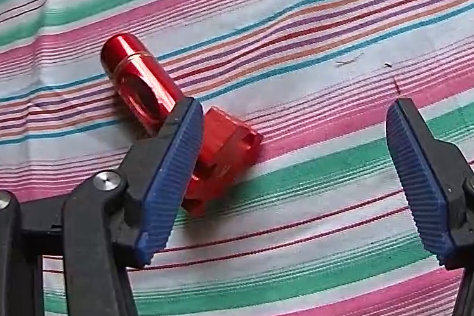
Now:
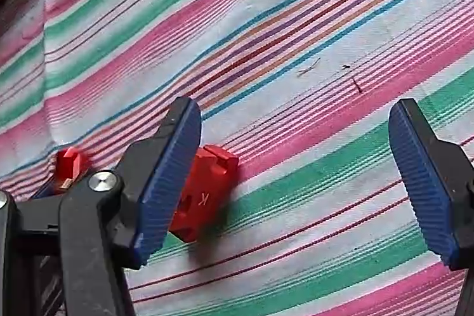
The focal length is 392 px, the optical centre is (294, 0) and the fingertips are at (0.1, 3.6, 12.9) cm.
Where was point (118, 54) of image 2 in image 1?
[136, 6]
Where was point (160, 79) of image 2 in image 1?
[185, 42]
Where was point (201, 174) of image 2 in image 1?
[224, 147]
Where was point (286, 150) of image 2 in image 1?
[314, 135]
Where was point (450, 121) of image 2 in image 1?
out of view
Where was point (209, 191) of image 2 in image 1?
[230, 164]
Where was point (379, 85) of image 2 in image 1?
[417, 89]
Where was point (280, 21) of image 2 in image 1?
[328, 10]
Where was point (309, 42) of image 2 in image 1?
[354, 37]
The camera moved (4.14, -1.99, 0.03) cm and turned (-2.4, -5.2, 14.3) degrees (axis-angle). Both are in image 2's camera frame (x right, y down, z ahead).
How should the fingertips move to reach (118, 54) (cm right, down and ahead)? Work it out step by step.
Match in image 1: (136, 6)
Lens distortion: too large to triangulate
Estimated depth ≈ 23.4 cm
Right of the camera ≈ -11.4 cm
Down from the camera ≈ 3.5 cm
From the fingertips = (right, down, depth) - fingertips = (-11.4, 3.5, 23.4) - (0.1, 3.6, 12.9) = (-11.5, -0.1, 10.5) cm
Between the fingers? no
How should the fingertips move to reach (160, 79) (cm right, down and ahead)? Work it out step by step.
Match in image 1: (185, 42)
Lens distortion: small
Corrected for the turn = (185, 42) rotated by (2.4, 5.2, -14.3) degrees = (234, 46)
Shift in x = 234 - 160 = 74 px
Pixels from centre = 234 - 294 = -60 px
Depth = (focal length × move right - pixels from centre × move ahead) / shift = (392 × 4.14 - (-60) × 0.03) / 74 = (1622.88 - (-1.8)) / 74 = 1624.68 / 74 = 22.0 cm
Right of the camera ≈ -7.9 cm
Down from the camera ≈ 4.7 cm
From the fingertips = (right, down, depth) - fingertips = (-7.9, 4.7, 22.0) - (0.1, 3.6, 12.9) = (-8.0, 1.1, 9.1) cm
Between the fingers? no
